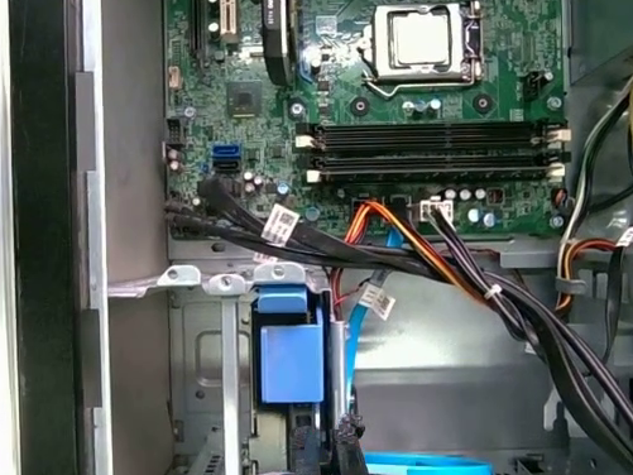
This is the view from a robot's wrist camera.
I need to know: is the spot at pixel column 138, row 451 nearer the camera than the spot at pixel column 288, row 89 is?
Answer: Yes.
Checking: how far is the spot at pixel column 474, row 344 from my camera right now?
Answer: ~13.0 in.
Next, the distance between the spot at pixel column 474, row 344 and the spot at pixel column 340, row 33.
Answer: ~8.5 in.
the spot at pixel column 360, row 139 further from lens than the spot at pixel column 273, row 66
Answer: Yes.
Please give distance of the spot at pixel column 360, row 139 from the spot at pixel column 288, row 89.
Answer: ~2.2 in.
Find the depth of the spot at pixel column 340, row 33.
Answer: ~12.4 in.
